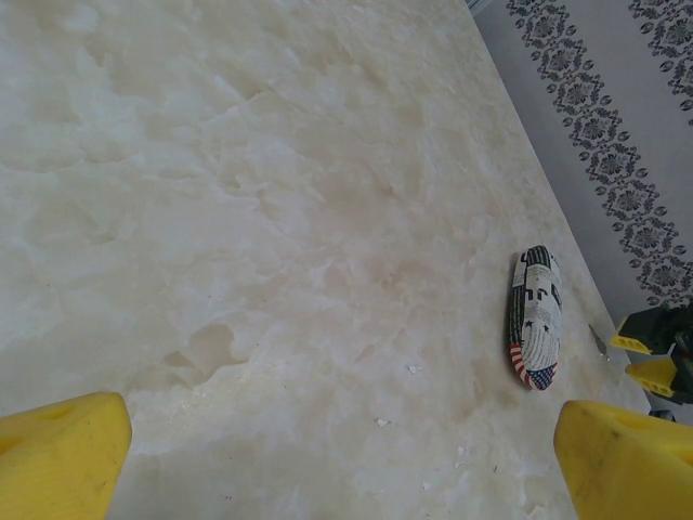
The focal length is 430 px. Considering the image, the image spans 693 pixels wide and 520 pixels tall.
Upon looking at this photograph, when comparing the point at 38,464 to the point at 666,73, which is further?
the point at 666,73

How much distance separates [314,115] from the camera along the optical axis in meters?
0.346

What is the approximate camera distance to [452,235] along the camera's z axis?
16.34 inches

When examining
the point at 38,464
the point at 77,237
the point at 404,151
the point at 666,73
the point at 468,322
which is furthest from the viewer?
the point at 666,73

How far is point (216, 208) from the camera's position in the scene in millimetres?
258

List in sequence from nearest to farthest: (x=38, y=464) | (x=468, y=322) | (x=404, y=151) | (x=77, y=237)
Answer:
(x=38, y=464) < (x=77, y=237) < (x=468, y=322) < (x=404, y=151)

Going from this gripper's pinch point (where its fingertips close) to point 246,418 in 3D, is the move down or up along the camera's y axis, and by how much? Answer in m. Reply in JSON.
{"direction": "down", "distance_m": 0.048}

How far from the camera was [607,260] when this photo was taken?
2.140 ft

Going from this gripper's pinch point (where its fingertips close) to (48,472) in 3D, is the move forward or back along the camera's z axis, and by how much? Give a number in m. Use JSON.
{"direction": "back", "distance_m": 0.023}

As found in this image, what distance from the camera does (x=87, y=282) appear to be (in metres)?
0.200

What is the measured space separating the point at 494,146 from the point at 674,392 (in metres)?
0.355

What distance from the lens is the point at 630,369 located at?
0.538m

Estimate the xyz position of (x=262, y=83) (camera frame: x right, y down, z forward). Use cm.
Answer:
(-5.8, -13.5, 32.0)

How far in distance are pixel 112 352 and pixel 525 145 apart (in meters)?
0.613

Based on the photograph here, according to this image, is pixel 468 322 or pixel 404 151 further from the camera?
pixel 404 151

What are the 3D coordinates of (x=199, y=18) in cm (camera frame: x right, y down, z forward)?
(-10.0, -17.5, 30.2)

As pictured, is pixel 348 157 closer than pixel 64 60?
No

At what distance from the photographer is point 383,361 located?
302 mm

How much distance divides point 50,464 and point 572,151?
750 millimetres

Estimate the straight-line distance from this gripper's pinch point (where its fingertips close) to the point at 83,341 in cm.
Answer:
15.2

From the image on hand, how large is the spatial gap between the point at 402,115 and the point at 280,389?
308 millimetres

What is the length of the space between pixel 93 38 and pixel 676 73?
68.1 centimetres

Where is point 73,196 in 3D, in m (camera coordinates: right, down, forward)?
(-0.132, -0.033, 0.209)

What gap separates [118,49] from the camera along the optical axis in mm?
252

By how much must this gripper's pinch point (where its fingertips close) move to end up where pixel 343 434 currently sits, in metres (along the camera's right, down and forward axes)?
(0.002, 0.071, 0.167)

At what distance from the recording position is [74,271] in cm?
19.8

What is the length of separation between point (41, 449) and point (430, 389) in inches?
11.31
